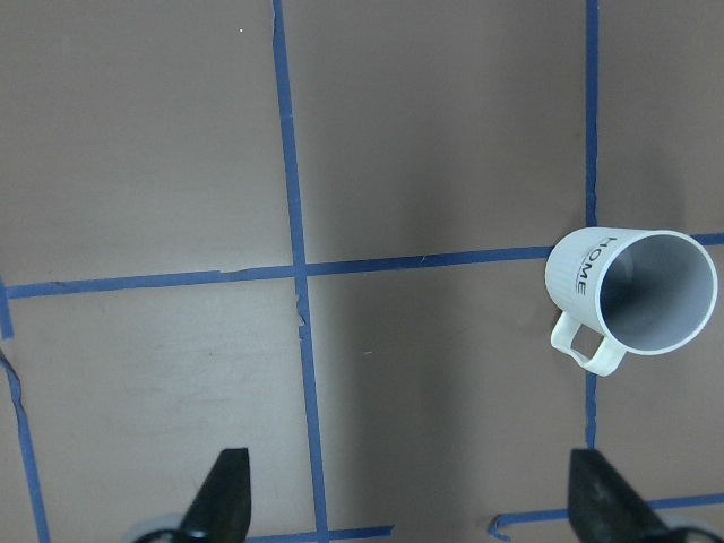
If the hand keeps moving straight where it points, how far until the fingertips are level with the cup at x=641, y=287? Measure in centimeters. Around 25.3 cm to go.
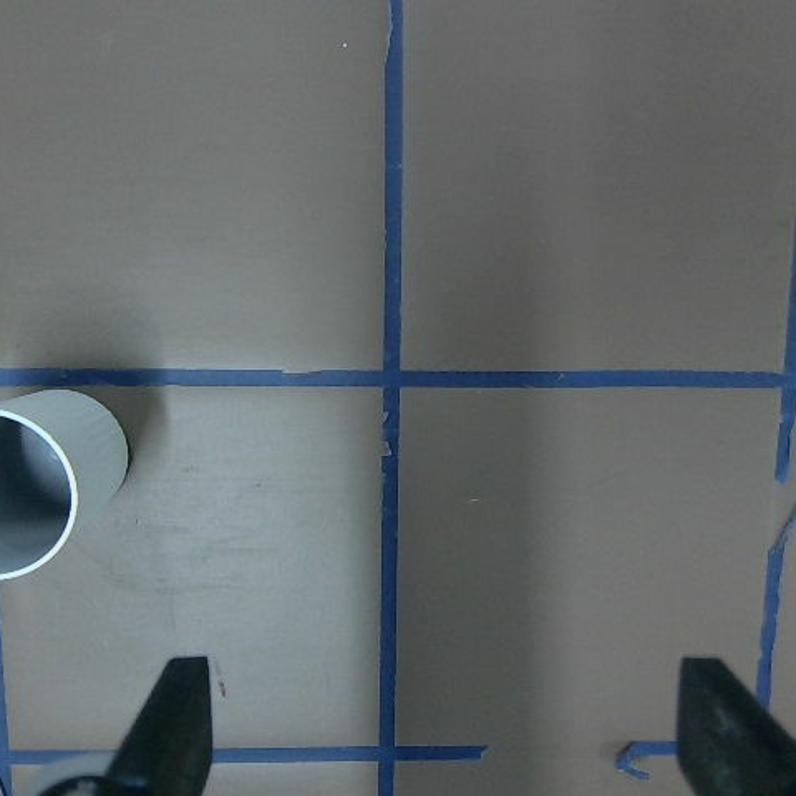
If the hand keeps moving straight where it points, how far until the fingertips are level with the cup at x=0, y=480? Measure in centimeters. Around 28.0 cm to go.
